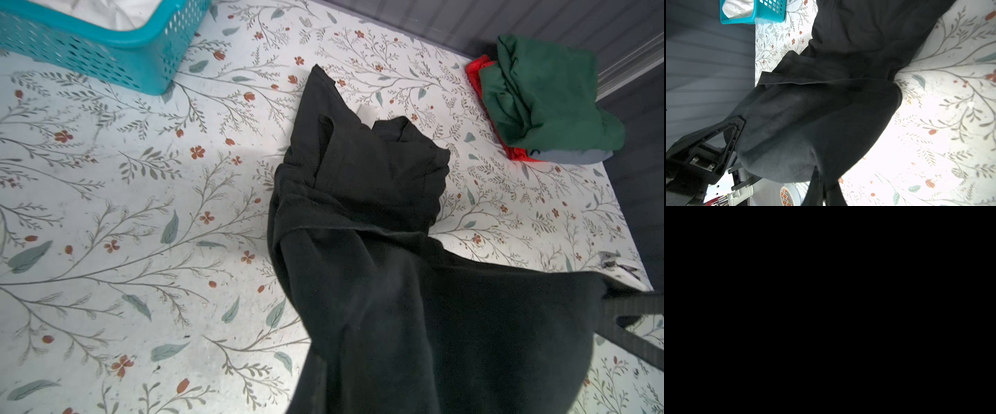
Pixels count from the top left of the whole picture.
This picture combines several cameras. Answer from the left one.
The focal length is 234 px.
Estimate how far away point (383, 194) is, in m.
0.32
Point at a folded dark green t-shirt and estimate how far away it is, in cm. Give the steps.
Pixel: (545, 93)
Edge pixels: (515, 35), (578, 165)
Size in pixels = sqrt((578 - 515)^2 + (165 - 35)^2) = 144 px
Physical size ≈ 26.3 cm
Depth = focal length * physical size / size in pixels = 234 * 26.3 / 144 = 42.7 cm
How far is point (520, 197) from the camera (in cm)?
42.3
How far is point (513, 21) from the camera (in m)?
0.49
